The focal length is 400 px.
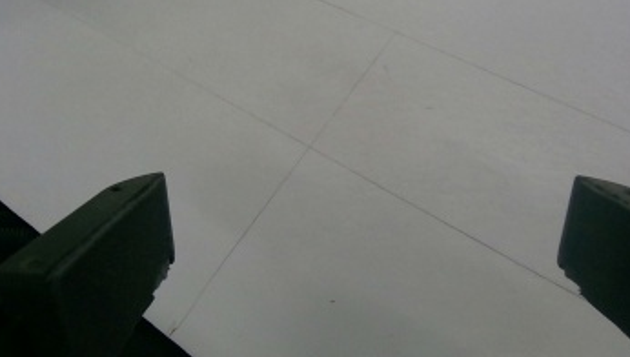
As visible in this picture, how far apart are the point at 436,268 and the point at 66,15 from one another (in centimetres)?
27.7

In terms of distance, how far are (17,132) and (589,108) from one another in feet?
1.031

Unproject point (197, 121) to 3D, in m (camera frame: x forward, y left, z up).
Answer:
(0.220, 0.065, 0.032)

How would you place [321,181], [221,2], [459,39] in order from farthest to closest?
[221,2] > [459,39] > [321,181]

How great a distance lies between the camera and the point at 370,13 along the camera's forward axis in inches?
9.50

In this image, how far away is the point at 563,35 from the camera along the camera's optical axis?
223 mm

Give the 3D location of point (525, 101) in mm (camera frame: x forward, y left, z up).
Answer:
(208, -113, 42)

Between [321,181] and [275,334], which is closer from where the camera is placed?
[275,334]

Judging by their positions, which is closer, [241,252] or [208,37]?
[241,252]

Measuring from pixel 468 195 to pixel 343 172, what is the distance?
0.204 feet

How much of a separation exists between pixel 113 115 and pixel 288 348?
159 millimetres

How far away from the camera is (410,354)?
0.541 feet

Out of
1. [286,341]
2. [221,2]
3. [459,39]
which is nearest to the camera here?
[286,341]

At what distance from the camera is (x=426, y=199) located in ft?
0.626

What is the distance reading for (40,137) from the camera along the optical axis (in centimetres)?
22.4

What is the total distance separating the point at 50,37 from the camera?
0.836 ft

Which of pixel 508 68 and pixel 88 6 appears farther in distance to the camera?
pixel 88 6

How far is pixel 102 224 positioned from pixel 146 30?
0.718ft

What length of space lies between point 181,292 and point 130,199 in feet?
0.381

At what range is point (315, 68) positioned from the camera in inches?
8.97

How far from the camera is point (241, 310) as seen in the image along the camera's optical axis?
0.178 m

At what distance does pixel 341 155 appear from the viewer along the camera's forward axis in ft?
0.670

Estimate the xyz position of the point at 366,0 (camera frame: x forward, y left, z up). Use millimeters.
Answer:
(246, -33, 113)
